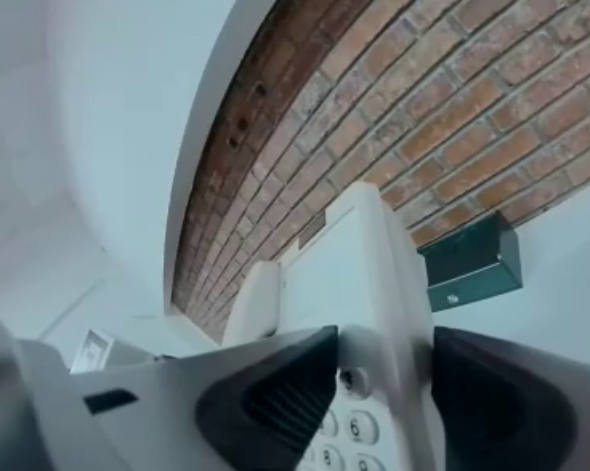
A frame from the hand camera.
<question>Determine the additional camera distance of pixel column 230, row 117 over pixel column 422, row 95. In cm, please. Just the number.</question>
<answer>31.6</answer>
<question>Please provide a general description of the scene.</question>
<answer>The view is tilted and shows a white telephone with numbered buttons near the two dark-tipped fingers of a gripper. Behind it are a section of exposed brick wall and a green box-like object, with pale surfaces filling much of the remaining view.</answer>
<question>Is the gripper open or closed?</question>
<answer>It is partly open.</answer>
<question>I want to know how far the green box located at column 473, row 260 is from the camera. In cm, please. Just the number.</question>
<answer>34.0</answer>
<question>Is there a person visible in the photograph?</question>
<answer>No, there is not.</answer>
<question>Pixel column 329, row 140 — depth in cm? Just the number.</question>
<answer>53.1</answer>
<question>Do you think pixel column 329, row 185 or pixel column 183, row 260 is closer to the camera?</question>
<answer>pixel column 329, row 185</answer>
